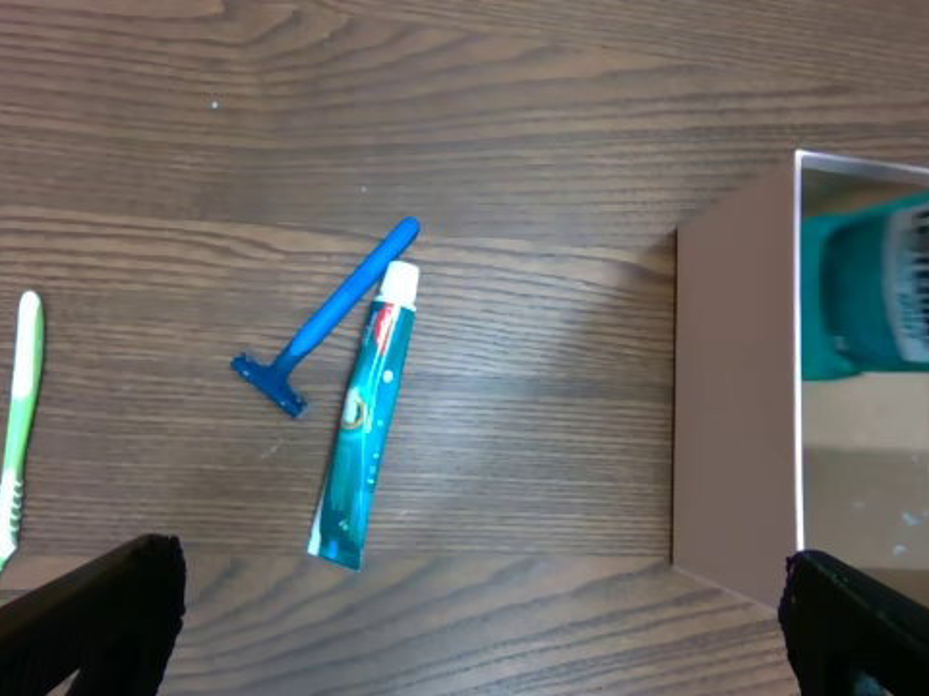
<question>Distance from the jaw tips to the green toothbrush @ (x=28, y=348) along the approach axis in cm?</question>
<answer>18.3</answer>
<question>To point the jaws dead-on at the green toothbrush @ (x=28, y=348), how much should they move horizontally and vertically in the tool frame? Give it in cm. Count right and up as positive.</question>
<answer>[-20.6, -5.2]</answer>
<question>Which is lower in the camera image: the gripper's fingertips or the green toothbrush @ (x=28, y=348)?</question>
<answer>the gripper's fingertips</answer>
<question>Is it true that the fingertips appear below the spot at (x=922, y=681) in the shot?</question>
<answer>no</answer>
